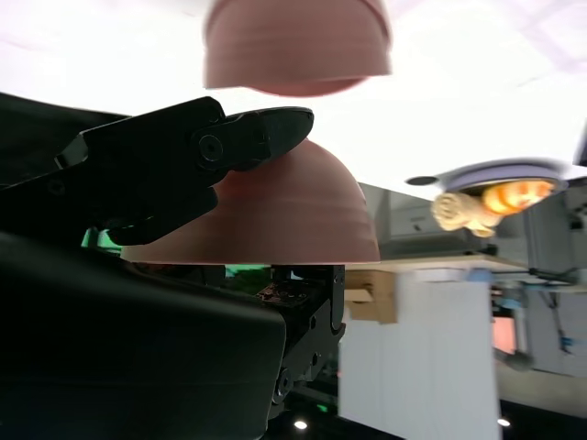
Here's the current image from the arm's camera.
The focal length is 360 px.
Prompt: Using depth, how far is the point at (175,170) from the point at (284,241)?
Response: 5.5 cm

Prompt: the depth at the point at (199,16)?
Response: 28.6 cm

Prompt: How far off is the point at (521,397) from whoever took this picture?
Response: 361.2 cm

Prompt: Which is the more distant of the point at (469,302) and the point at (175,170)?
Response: the point at (469,302)

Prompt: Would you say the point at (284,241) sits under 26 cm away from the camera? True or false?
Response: true

